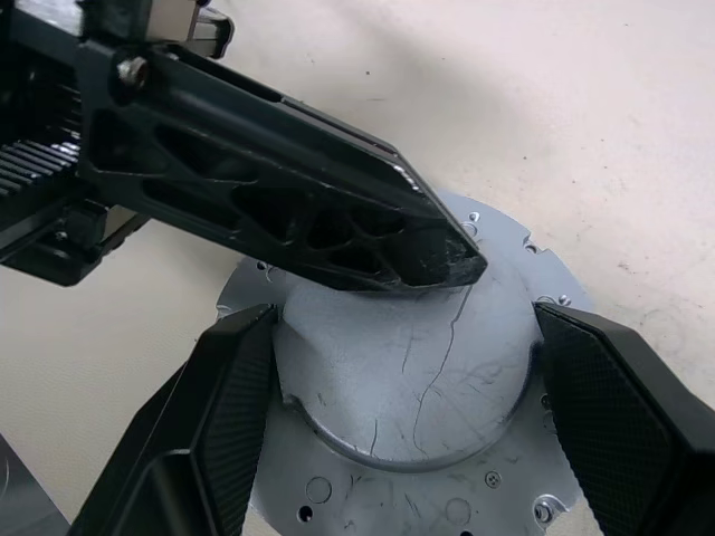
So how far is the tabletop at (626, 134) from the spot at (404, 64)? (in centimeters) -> 9.2 centimetres
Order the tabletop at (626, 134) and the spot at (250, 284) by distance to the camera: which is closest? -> the spot at (250, 284)
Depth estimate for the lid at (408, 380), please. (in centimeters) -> 8.9 centimetres
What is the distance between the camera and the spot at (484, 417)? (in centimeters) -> 8.6 centimetres
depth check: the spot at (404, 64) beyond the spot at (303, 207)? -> yep
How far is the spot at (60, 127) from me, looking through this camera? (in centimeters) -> 7.0 centimetres
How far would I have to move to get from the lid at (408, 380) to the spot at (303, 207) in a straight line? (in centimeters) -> 4.1 centimetres
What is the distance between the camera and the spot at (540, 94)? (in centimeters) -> 17.7 centimetres
